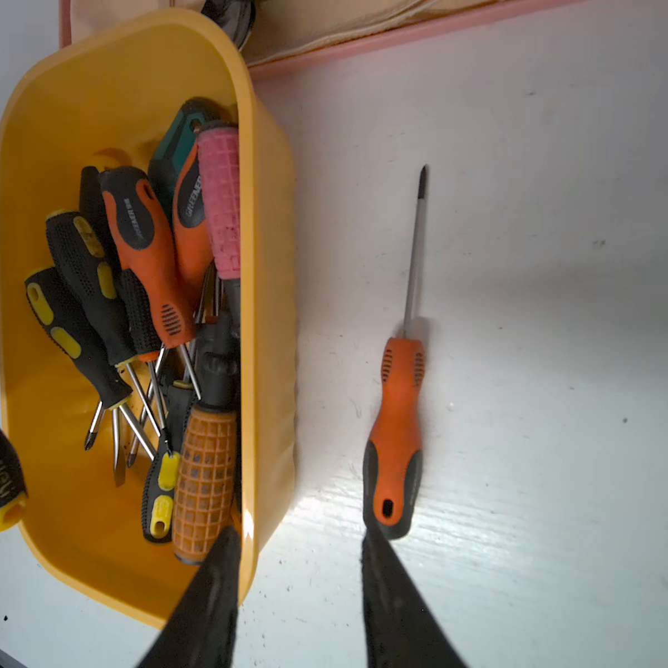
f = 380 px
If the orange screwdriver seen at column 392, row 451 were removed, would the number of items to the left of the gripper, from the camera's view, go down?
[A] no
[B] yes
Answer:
A
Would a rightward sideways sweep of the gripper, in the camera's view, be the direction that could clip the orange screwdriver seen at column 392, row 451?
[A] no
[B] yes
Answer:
B
